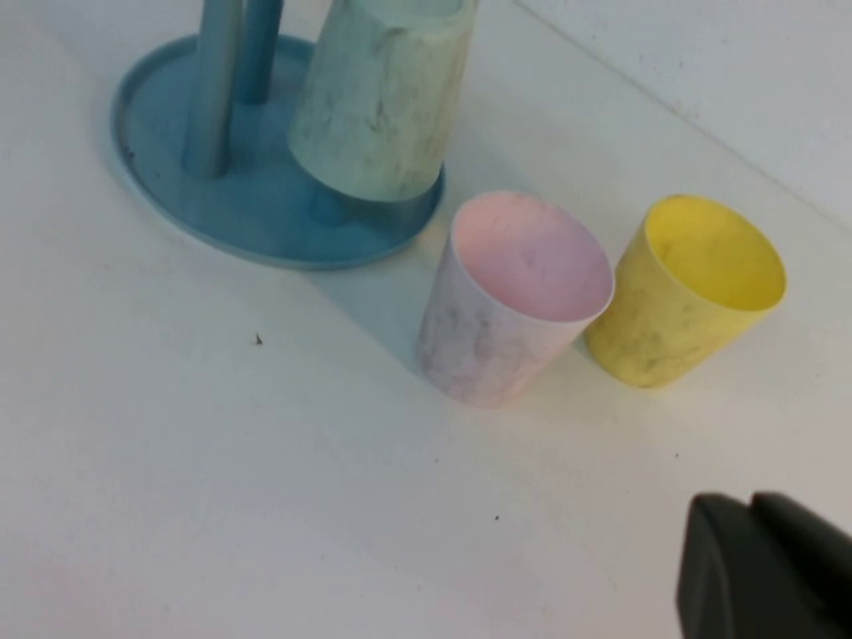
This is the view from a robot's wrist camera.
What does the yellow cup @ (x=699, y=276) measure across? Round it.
Probably around 7 centimeters.
